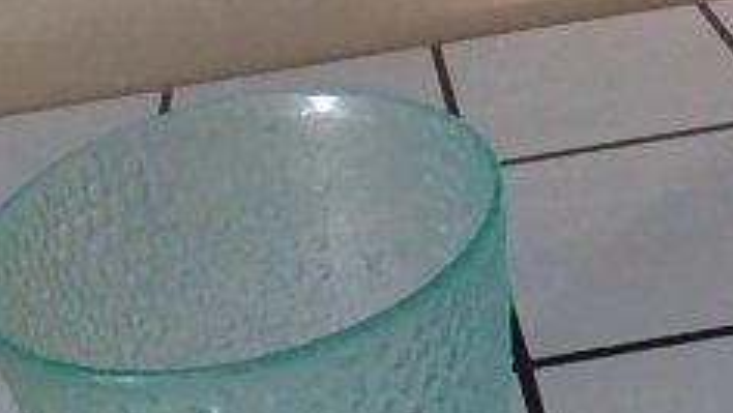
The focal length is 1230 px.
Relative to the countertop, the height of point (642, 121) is 0.000 m.
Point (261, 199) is 0.085 m above the countertop.
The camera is 0.185 m above the countertop.
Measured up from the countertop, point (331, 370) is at 0.095 m.
